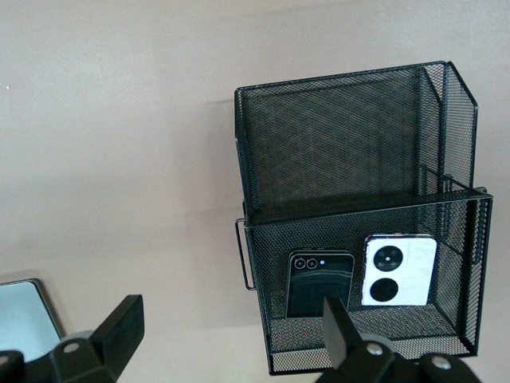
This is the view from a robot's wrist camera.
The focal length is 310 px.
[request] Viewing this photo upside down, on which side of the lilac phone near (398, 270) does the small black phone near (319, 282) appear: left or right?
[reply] right
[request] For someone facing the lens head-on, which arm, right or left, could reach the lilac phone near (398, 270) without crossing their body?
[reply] left
